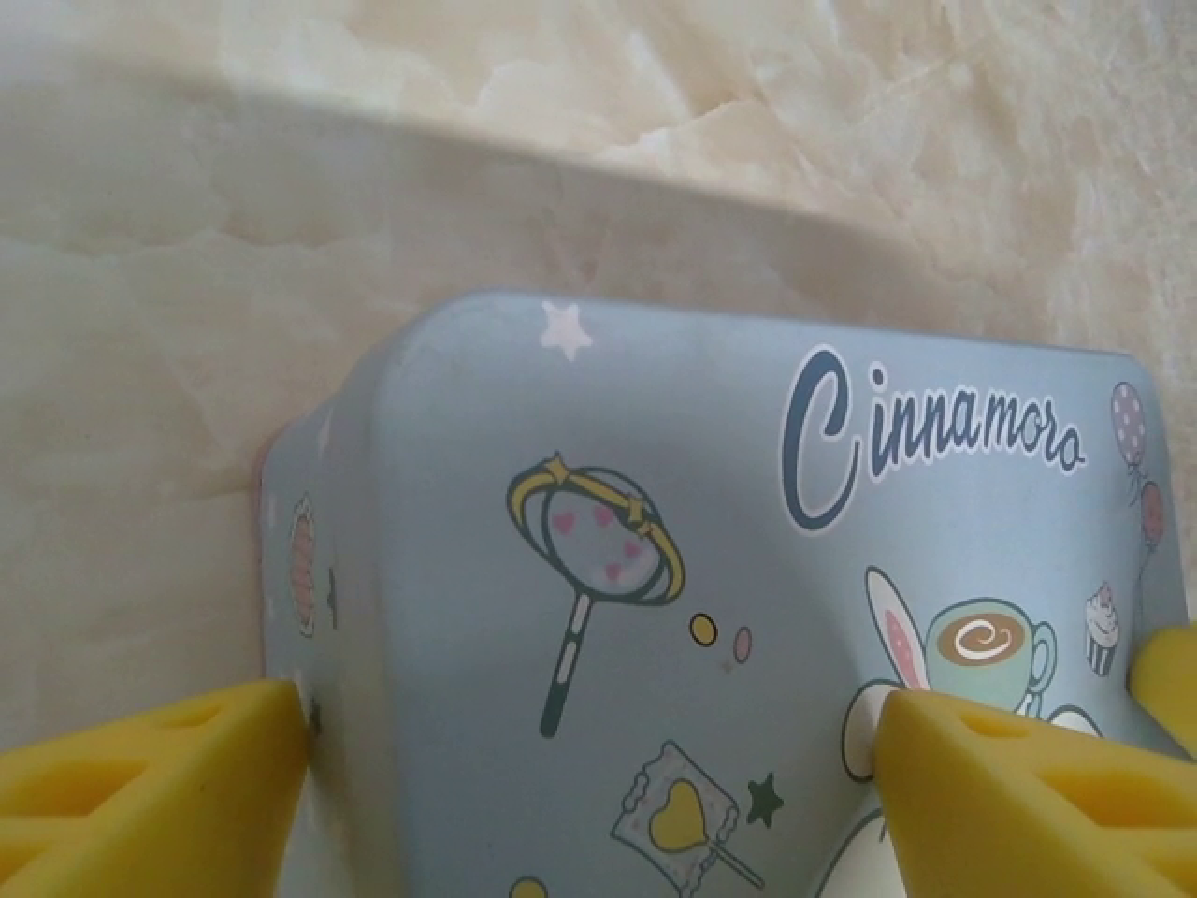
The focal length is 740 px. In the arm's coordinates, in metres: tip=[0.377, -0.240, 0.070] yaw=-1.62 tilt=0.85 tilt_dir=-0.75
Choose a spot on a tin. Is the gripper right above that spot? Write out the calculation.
Tin: at (618, 562)
Going straight down, the gripper lands at: (592, 723)
Gap right in the image: about -0.012 m (measured parallel to the ground, though from here the point appears right of the landing spot)
Gap up in the image: about 0.019 m
Image right, in the arm's axes = (cos(yaw), sin(yaw)) = (cos(-1.62), sin(-1.62)) = (-0.049, -0.999)
Image up, in the arm's axes = (-sin(yaw), cos(yaw)) = (0.999, -0.049)
Move = gap right * image right + gap up * image up = -0.012 * (-0.049, -0.999) + 0.019 * (0.999, -0.049) = (0.020, 0.011) m
New position = tip + move = (0.377, -0.240) + (0.020, 0.011) = (0.397, -0.229) m
Distance to move = sqrt(0.020^2 + 0.011^2) = 0.023 m
Lined up (within 0.02 m)? 0.023 >= 0.02, so no
